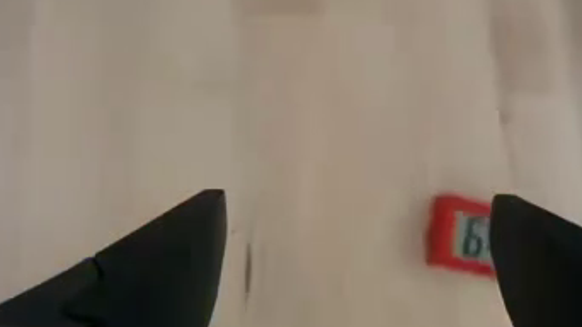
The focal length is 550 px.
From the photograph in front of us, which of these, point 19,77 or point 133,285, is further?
point 19,77

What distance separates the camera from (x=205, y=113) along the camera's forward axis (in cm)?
26.1

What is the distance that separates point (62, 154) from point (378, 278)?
0.156 m

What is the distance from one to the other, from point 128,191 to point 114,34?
0.074 m

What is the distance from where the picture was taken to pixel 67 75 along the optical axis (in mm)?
252

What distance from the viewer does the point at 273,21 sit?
0.898ft

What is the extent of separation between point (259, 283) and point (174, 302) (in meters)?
0.180

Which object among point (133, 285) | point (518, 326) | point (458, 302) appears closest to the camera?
point (133, 285)

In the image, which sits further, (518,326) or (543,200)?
(543,200)

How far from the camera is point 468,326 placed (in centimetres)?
27.2

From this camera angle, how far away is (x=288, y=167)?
0.265 m

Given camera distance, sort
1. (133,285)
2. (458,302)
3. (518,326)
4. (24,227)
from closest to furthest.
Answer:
1. (133,285)
2. (518,326)
3. (24,227)
4. (458,302)

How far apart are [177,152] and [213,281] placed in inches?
6.46

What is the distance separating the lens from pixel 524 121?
11.52 inches

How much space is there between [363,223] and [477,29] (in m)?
0.125

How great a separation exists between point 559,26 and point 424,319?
18.1 centimetres

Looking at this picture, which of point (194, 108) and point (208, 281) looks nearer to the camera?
point (208, 281)

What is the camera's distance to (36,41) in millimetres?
251

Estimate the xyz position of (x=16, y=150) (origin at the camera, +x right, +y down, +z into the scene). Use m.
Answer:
(-0.121, -0.006, 0.244)

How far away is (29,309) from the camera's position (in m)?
0.063

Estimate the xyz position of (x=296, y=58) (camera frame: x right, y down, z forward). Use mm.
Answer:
(3, -53, 273)

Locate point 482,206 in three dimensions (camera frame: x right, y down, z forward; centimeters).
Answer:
(9.5, 2.1, 27.4)

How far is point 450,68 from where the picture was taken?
288 millimetres
